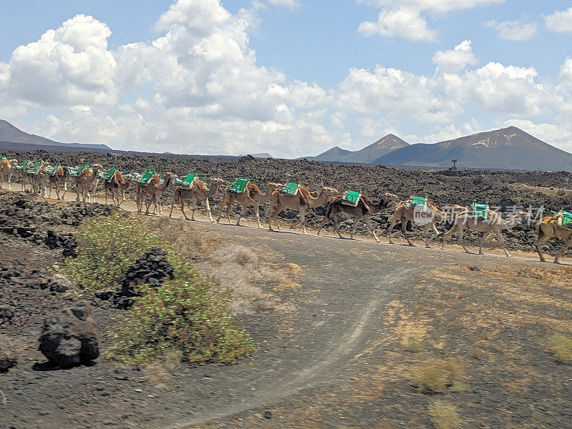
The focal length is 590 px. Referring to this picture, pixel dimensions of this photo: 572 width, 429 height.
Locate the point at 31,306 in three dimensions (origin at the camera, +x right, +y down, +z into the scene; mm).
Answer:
(-5076, 1835, 11805)

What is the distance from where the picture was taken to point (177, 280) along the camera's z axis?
11609 mm

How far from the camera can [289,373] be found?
882cm

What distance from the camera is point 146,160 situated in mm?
68875

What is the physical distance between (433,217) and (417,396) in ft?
55.2

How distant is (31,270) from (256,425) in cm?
889

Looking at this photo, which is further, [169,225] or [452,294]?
[169,225]

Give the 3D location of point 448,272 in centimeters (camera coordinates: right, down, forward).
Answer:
(424, 150, 1539)

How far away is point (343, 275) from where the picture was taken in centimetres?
1516

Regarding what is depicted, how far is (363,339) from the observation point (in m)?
10.5

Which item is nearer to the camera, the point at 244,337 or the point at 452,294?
the point at 244,337

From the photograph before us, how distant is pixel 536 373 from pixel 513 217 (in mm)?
16786

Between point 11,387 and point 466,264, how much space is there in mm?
12698

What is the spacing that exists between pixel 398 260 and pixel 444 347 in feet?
25.1

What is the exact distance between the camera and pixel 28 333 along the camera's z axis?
416 inches

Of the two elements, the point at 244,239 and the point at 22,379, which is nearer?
the point at 22,379

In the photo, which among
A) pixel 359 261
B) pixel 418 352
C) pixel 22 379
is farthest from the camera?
pixel 359 261

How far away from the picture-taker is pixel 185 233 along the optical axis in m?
18.1

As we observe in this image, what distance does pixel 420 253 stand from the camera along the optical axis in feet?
62.9

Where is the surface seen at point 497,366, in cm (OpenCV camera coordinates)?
(316, 227, 882)

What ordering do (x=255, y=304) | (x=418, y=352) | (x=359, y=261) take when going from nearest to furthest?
(x=418, y=352)
(x=255, y=304)
(x=359, y=261)

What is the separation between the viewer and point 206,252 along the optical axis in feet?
53.3

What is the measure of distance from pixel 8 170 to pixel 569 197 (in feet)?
125
